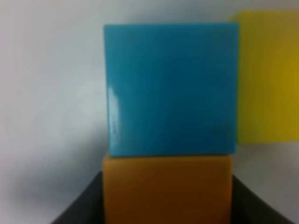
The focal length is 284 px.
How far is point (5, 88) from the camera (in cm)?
12.5
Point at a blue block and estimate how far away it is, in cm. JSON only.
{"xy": [170, 88], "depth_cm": 9.1}
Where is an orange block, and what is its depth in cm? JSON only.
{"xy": [167, 196], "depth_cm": 9.7}
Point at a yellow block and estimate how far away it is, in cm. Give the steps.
Pixel: (268, 75)
Edge pixels: (265, 10), (267, 141)
Span in the image = √((267 − 265)² + (141 − 10)²) = 131 px
Actual span ≈ 4.6 cm
Distance from the camera = focal length × actual span / span in the image = 284 × 4.6 / 131 = 10.0 cm
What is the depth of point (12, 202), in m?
0.132
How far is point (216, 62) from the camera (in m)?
0.090
